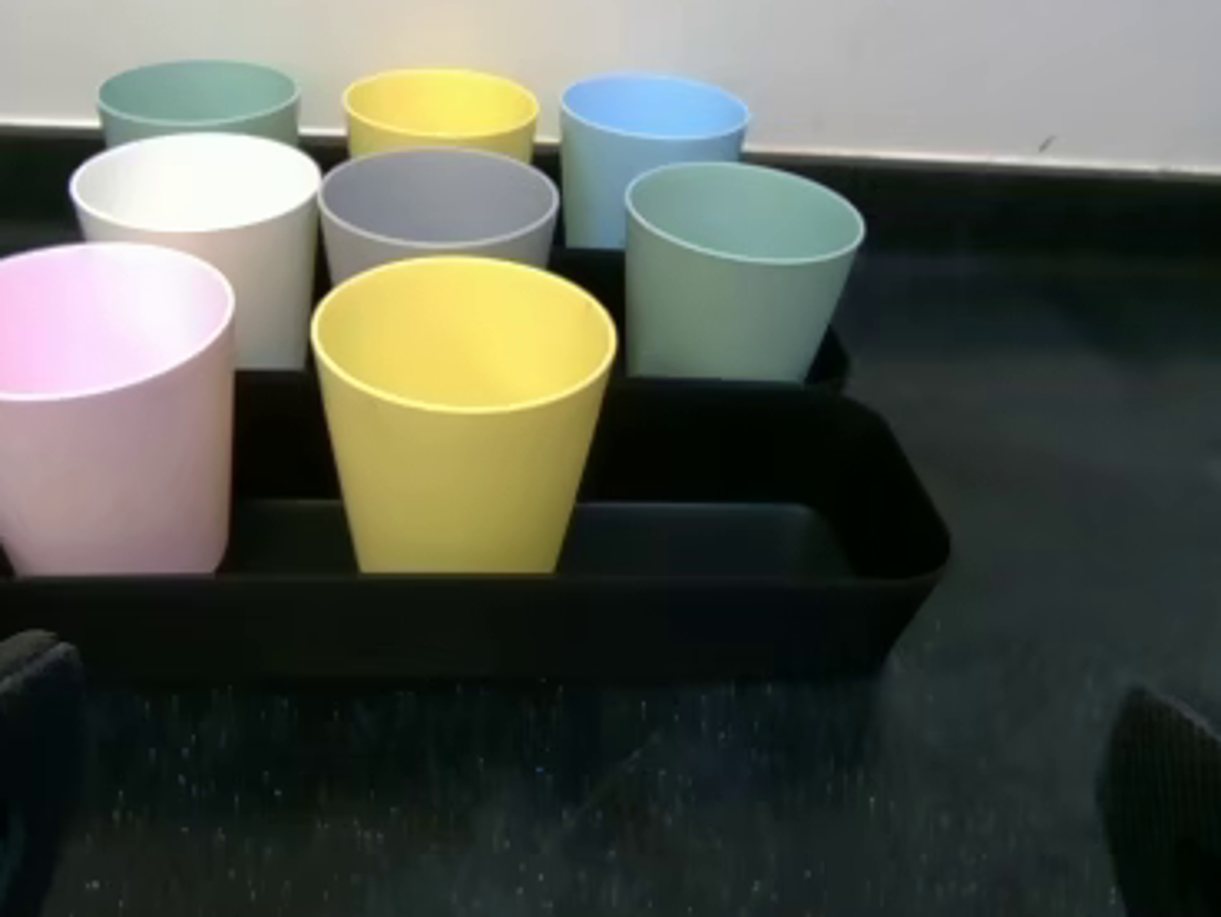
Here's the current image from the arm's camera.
A crop window is centered on the pink cup near <74, 339>. To re-center it on the yellow cup near <464, 342>, which way should it slide, left or right?
right
Suppose the yellow cup near <464, 342> is dragged straight away from the pink cup near <74, 339>. Which way does it move in the camera's view, left or right?
right
